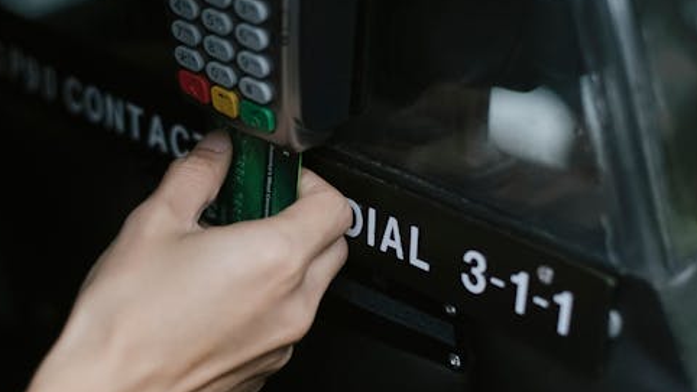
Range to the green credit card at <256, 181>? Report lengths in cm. 92.2 cm.
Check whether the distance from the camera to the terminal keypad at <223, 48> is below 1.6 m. Yes.
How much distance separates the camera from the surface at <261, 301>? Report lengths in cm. 88.8 cm.
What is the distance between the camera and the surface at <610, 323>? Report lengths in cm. 84.7 cm.
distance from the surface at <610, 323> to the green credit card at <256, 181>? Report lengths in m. 0.175 m.
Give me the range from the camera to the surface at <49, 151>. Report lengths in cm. 113.7 cm.
